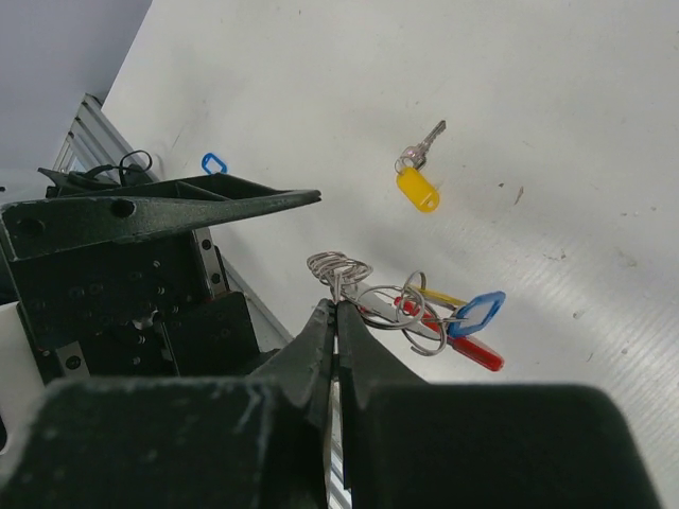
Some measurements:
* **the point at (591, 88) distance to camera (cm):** 30.1
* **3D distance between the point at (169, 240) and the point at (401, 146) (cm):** 23.5
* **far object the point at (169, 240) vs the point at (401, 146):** point at (401, 146)
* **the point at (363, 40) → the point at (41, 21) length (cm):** 50.1
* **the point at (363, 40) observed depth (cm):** 40.7
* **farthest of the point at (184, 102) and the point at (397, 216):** point at (184, 102)
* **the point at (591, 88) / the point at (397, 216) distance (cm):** 17.5
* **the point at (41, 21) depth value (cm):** 58.8
